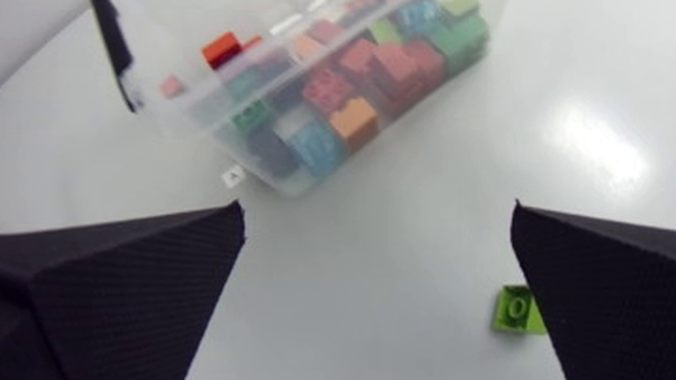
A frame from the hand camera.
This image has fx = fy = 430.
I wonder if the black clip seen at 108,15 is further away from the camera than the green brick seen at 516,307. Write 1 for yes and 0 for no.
0
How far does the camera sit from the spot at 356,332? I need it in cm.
29.1 cm
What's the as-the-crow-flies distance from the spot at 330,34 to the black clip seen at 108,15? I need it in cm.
12.3 cm
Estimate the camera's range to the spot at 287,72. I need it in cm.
17.6 cm
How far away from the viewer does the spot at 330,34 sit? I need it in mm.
175 mm
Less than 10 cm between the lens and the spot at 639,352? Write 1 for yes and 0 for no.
1
